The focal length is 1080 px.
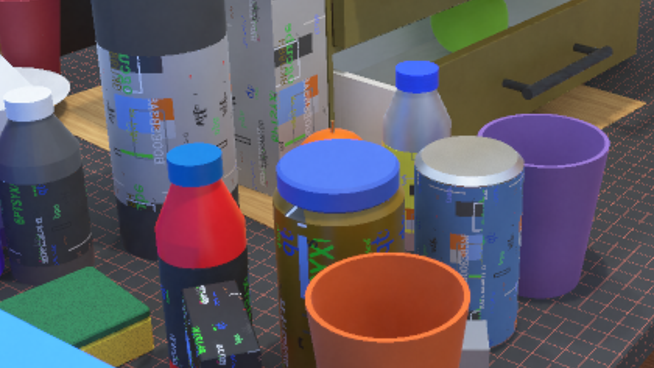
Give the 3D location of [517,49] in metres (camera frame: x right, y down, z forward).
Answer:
(0.168, -0.119, 0.941)

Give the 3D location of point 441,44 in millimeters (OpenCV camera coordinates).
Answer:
(119, -145, 1118)

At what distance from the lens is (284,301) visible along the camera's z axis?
62.7cm

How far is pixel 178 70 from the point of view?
0.72m

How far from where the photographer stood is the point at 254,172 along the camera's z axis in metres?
0.87

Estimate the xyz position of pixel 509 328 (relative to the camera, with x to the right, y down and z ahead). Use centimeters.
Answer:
(11.4, 9.0, 67.5)

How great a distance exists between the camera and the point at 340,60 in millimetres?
1069

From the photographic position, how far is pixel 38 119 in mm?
727

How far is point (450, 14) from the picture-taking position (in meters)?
1.09

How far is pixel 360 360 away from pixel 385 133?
0.27 metres

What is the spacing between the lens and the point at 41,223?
29.31 inches

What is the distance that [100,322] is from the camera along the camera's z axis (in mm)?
666

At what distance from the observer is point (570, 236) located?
700 mm
